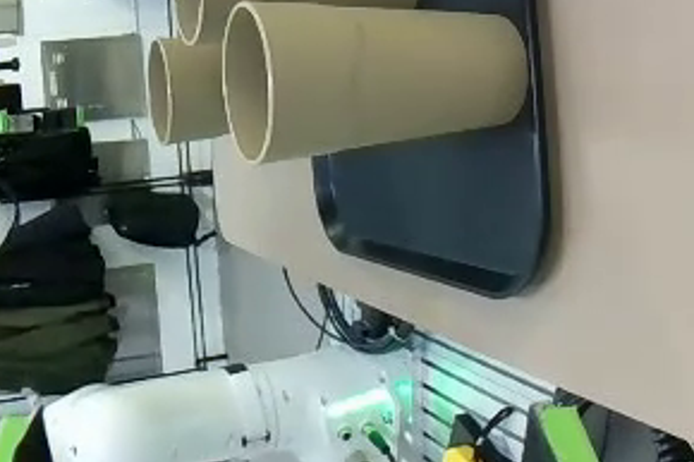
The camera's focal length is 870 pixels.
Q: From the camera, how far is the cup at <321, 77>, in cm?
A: Approx. 42.6 cm.
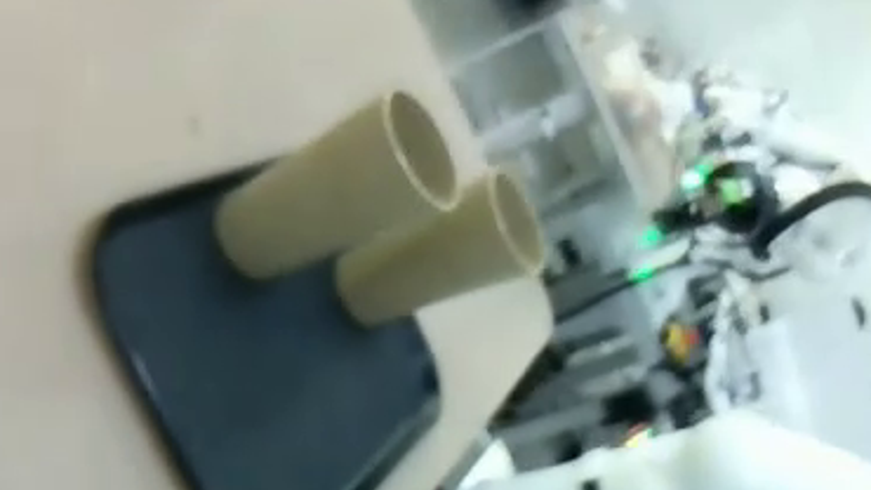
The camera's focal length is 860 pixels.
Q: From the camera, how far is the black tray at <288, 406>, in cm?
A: Approx. 61.1 cm.
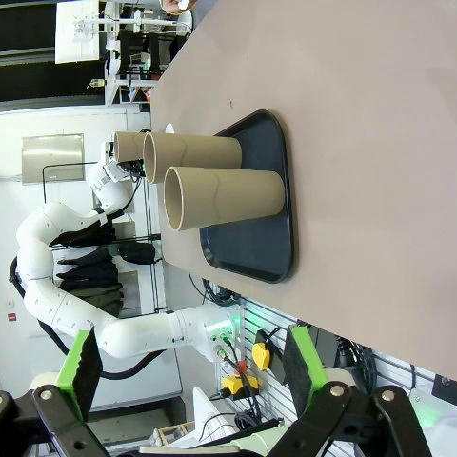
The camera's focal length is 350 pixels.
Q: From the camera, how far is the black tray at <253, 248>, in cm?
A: Approx. 58.5 cm.
